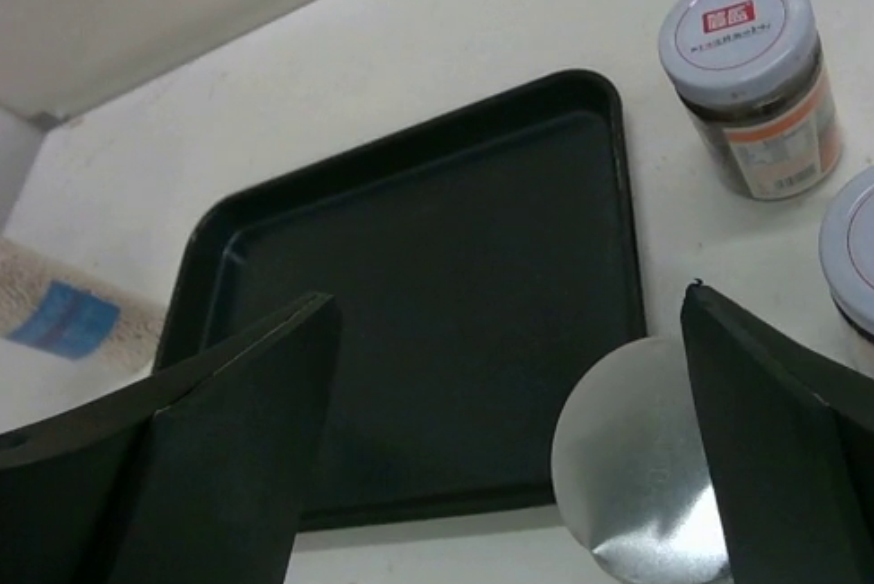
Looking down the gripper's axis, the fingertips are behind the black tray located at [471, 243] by 17.5 cm.
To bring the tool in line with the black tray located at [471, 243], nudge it left.
